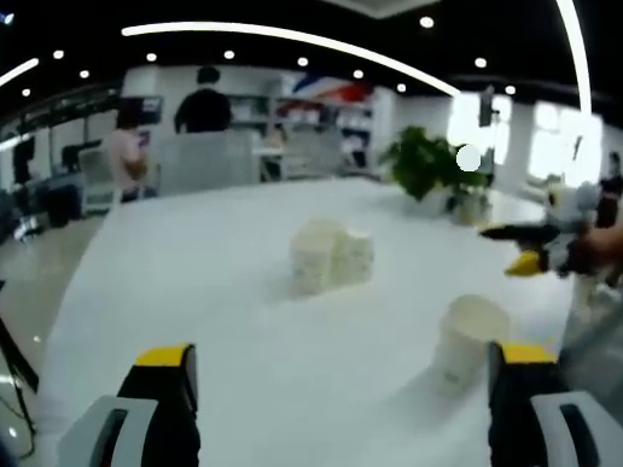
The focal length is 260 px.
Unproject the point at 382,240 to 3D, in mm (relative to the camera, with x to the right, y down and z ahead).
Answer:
(173, 18, 617)

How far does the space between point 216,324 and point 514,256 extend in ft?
2.388

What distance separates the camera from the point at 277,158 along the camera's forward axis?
2.842 meters

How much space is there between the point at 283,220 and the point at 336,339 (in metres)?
0.467

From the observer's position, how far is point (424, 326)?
0.327m

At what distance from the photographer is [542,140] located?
3268 mm

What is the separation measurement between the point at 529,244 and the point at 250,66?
18.428 feet

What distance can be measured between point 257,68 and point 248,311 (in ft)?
18.211

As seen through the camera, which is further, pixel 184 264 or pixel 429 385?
pixel 184 264

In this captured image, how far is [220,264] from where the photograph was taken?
0.476m

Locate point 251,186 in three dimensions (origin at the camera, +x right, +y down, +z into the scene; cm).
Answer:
(-27.5, -21.4, 114.5)

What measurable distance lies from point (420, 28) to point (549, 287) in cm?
423.1

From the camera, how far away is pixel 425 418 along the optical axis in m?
0.191

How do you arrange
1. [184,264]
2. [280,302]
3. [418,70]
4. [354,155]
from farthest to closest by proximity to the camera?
[354,155], [418,70], [184,264], [280,302]

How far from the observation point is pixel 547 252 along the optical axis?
0.212m

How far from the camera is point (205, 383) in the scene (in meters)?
0.230

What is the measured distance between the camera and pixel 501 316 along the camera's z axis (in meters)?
0.190

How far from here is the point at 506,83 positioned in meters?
3.295

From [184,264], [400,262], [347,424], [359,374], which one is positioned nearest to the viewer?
[347,424]

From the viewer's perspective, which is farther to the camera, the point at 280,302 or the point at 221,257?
the point at 221,257

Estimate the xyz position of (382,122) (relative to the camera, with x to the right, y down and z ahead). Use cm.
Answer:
(179.1, -291.0, 609.4)

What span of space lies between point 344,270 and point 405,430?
275 millimetres

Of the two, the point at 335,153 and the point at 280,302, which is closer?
the point at 280,302
